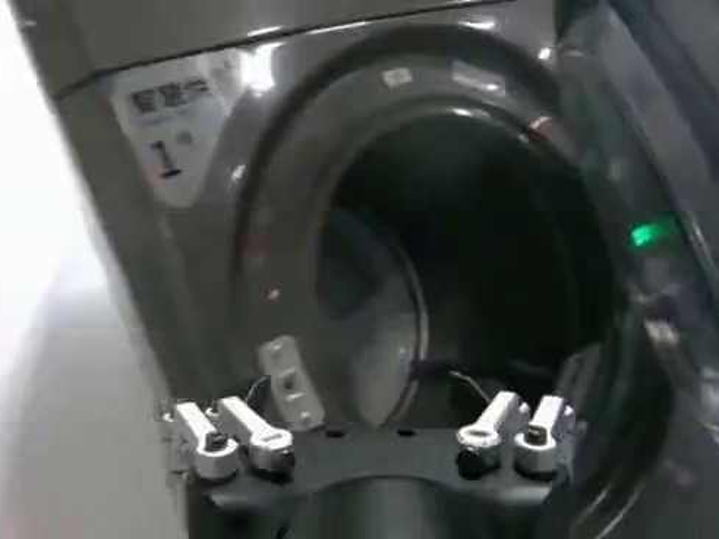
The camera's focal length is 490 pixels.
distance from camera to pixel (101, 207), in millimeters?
405 mm
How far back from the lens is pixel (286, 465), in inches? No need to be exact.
5 in
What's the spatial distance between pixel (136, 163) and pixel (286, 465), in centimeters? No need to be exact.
34 cm
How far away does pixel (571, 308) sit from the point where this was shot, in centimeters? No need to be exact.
59 cm
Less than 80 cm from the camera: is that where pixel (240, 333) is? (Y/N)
Y
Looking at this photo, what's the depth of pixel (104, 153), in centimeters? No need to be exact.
40 cm
